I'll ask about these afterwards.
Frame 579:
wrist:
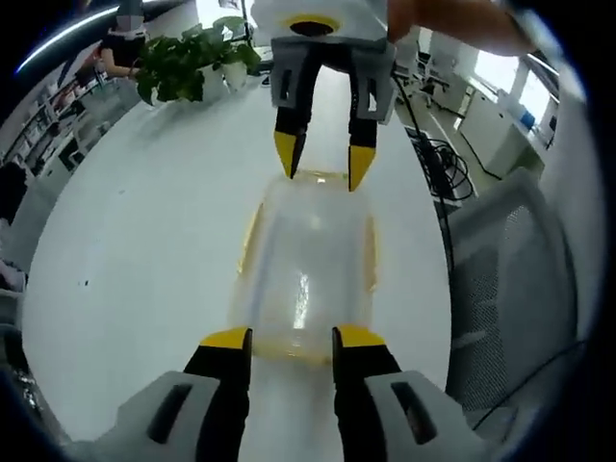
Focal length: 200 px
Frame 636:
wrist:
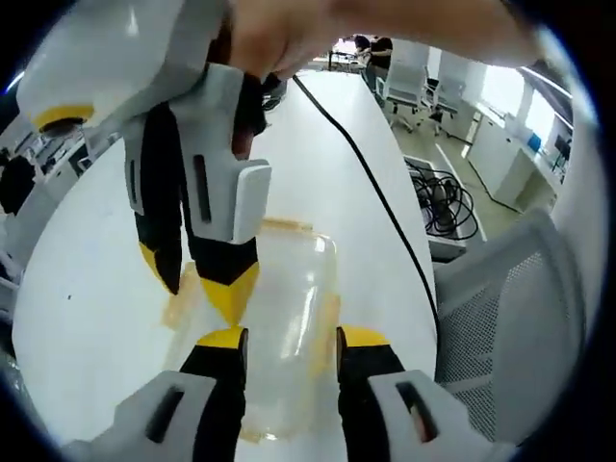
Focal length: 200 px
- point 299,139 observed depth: 42.1 cm
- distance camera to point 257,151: 39.3 cm
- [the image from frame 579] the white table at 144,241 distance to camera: 25.8 cm
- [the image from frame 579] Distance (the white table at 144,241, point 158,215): 5.1 cm
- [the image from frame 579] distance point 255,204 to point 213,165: 13.6 cm
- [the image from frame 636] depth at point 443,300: 20.7 cm
